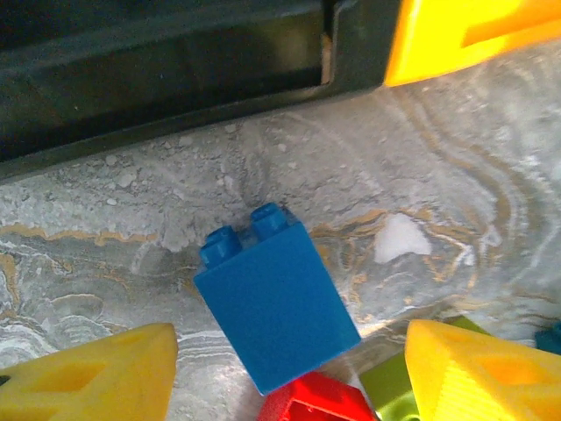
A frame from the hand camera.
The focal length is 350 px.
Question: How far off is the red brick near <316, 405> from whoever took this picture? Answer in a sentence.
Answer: Its depth is about 10.4 cm.

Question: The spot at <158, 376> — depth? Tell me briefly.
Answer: Depth: 8.1 cm.

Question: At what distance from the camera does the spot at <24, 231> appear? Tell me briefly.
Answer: 11.1 cm or so.

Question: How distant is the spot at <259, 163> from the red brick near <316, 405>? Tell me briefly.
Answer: Best guess: 7.9 cm.

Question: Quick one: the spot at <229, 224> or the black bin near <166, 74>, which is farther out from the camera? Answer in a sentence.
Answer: The spot at <229, 224> lies farther out.

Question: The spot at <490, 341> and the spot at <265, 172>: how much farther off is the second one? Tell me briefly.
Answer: About 4.3 cm.

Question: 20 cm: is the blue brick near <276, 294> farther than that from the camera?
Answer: no

